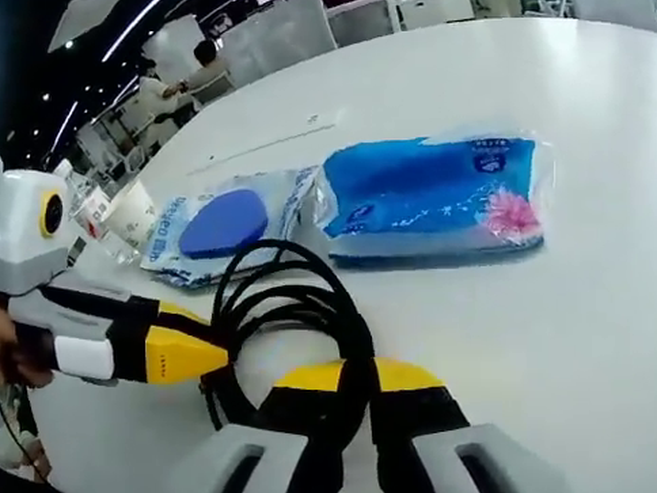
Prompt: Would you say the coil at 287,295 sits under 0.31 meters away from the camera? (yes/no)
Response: yes

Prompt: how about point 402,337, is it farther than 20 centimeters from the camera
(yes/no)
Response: no

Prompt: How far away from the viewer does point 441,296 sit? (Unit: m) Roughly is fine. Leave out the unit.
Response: 0.15

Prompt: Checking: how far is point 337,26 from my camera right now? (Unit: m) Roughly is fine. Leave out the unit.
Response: 0.95

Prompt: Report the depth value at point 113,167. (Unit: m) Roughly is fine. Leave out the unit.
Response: 3.73

